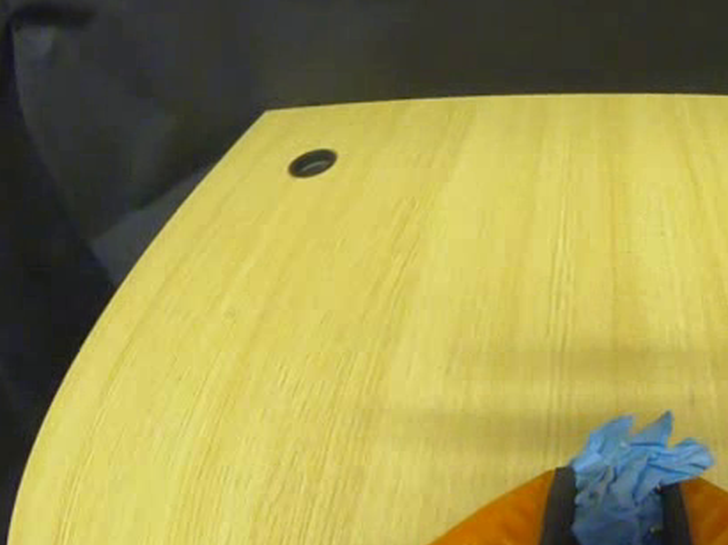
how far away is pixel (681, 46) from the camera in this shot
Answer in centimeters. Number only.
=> 45.7
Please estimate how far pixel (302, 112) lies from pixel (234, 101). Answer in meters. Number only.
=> 0.099
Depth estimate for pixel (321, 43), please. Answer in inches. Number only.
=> 23.2
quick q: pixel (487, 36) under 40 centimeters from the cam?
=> no
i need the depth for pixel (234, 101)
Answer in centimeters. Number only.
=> 67.7
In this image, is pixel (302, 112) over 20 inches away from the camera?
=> yes
